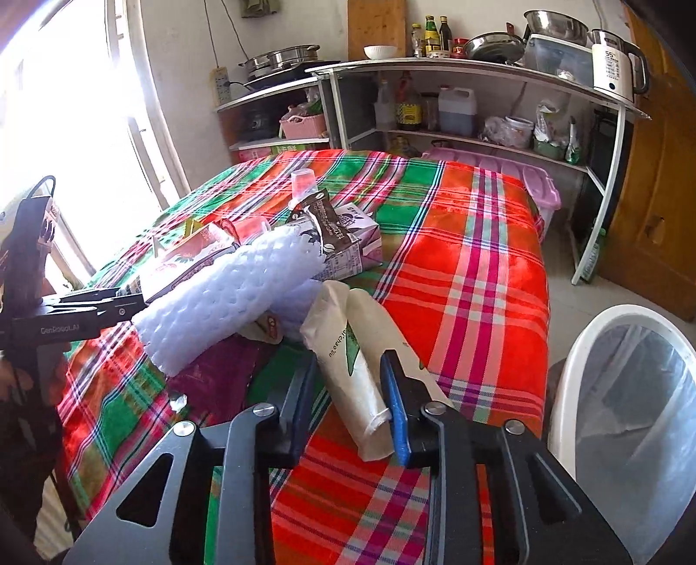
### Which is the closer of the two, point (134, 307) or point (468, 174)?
Point (134, 307)

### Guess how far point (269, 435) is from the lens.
6.9 centimeters

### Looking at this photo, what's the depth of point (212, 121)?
106.6 centimeters

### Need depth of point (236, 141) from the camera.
123.2 centimeters

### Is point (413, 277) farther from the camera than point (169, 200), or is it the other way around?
Point (169, 200)

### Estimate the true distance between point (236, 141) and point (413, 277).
148.2 centimeters

